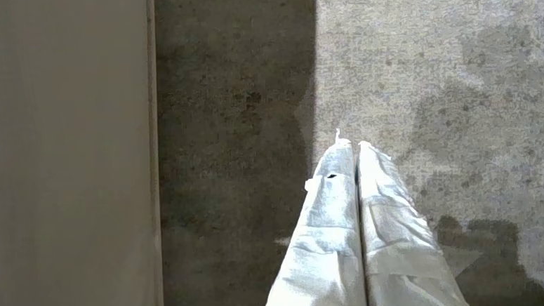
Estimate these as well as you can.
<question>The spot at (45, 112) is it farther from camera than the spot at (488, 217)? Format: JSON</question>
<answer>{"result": false}</answer>
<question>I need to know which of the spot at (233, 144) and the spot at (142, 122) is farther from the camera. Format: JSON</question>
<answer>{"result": "spot at (233, 144)"}</answer>
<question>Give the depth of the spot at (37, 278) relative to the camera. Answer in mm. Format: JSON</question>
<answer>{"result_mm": 209}</answer>
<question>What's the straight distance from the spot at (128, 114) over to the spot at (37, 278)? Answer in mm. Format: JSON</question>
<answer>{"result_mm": 135}</answer>
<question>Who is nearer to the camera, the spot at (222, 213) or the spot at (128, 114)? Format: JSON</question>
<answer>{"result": "spot at (128, 114)"}</answer>
